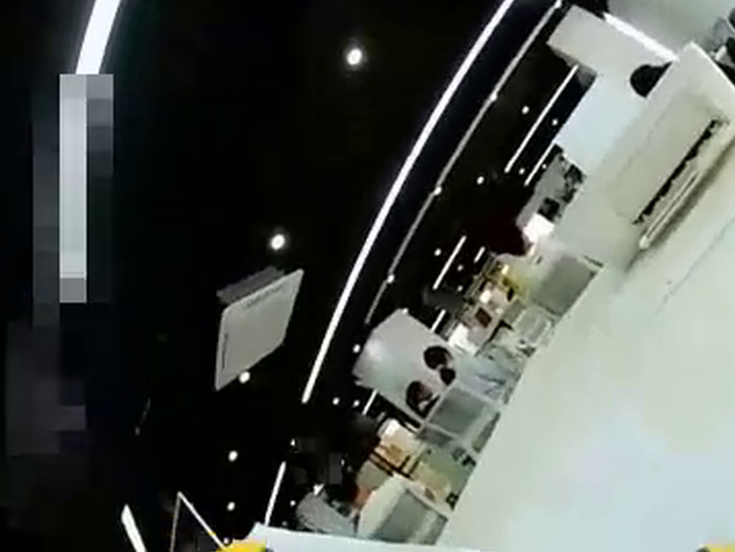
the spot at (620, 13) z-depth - 4456 millimeters
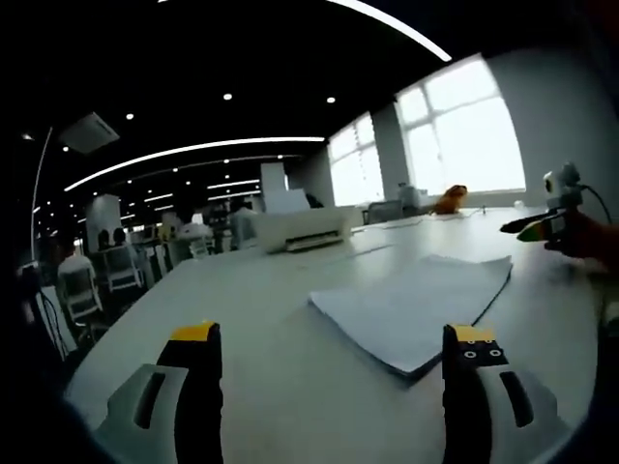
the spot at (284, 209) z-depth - 1049 millimeters
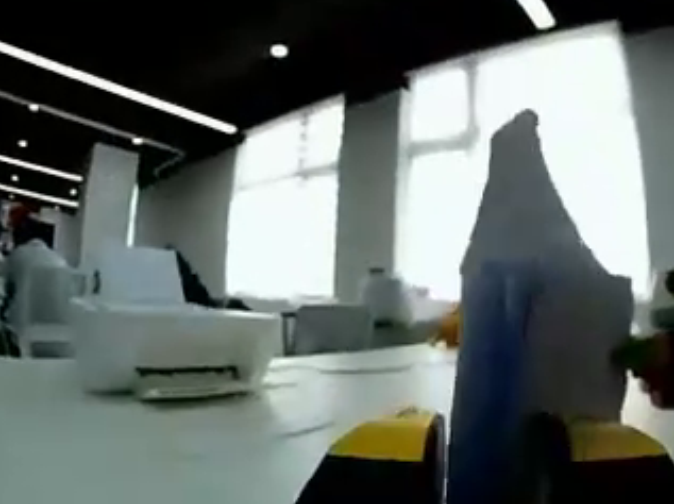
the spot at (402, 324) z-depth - 2513 millimeters
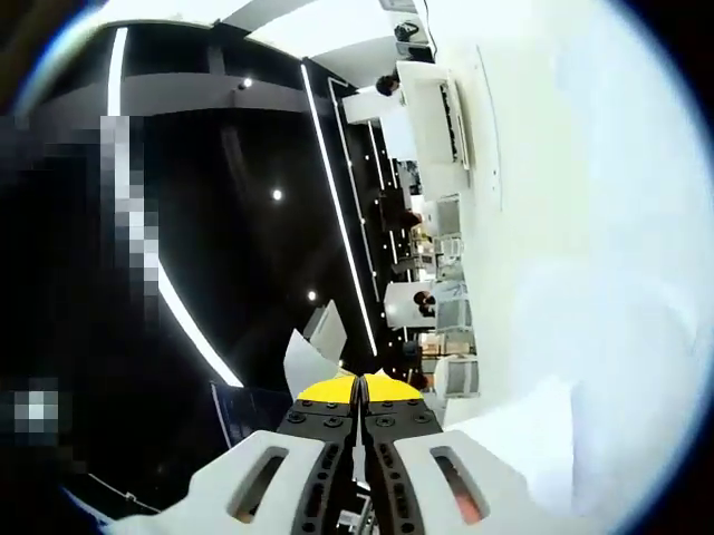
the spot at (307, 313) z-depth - 3526 millimeters
